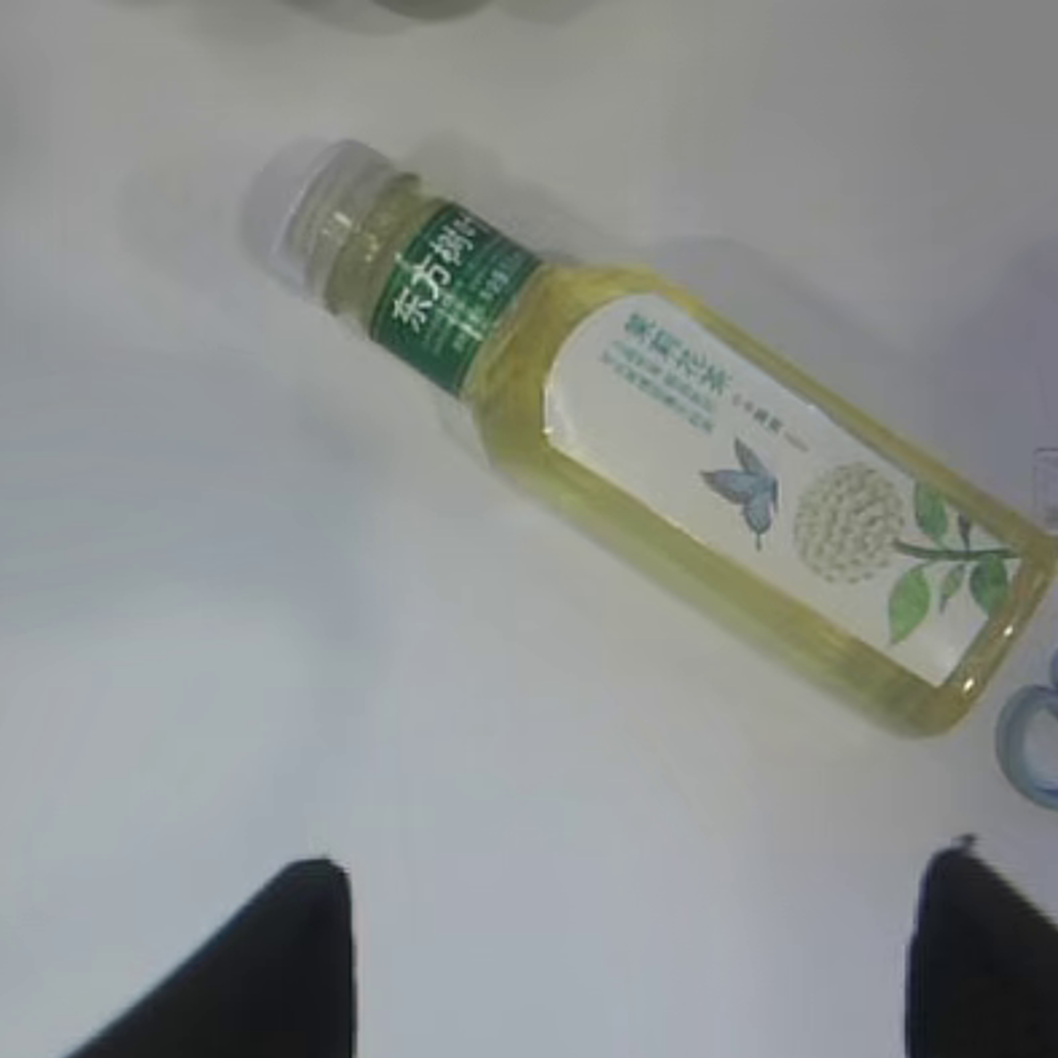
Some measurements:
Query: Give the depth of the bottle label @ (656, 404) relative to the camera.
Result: 31.0 cm
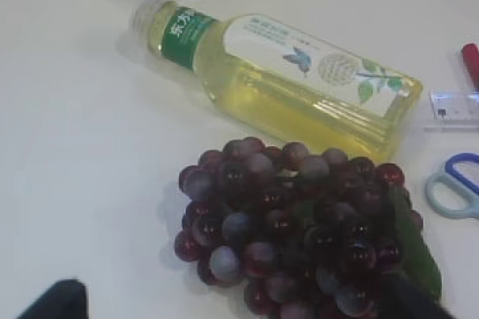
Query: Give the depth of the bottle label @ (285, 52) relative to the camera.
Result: 41.8 cm
